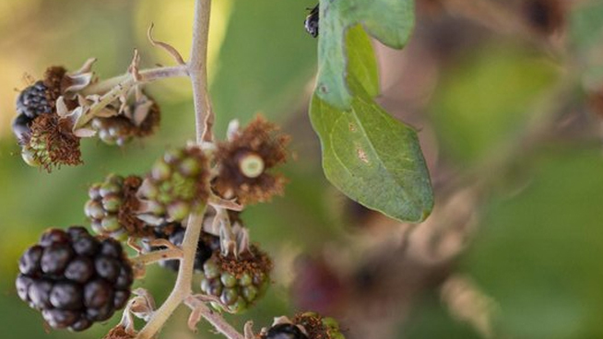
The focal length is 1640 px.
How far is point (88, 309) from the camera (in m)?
0.234
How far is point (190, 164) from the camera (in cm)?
22.8
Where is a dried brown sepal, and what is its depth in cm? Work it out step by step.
Location: (252, 162)
Edges: (236, 200), (269, 122)
Span in the image = √((269 - 236)² + (200 - 122)²) = 85 px
Real span ≈ 1.2 cm
Depth = focal length × real span / span in the image = 1640 × 1.2 / 85 = 23.2 cm
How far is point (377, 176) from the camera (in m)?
0.228
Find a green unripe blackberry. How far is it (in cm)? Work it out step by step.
Location: (177, 182)
Edges: (154, 215), (201, 149)
Span in the image = √((201 - 154)² + (215 - 149)²) = 81 px
Real span ≈ 1.1 cm
Depth = focal length × real span / span in the image = 1640 × 1.1 / 81 = 22.3 cm
